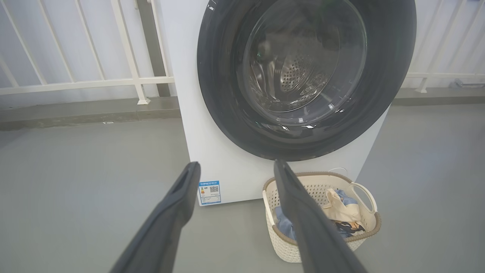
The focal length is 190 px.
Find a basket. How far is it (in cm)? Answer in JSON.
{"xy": [317, 181], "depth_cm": 60.8}
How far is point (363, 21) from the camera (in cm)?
37.9
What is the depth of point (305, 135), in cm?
49.7
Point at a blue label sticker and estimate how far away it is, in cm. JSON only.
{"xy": [209, 192], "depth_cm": 58.5}
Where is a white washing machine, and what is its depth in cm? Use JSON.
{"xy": [290, 66], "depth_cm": 46.8}
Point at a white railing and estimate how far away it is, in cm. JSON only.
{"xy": [137, 80], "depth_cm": 111.7}
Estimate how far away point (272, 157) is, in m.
0.51
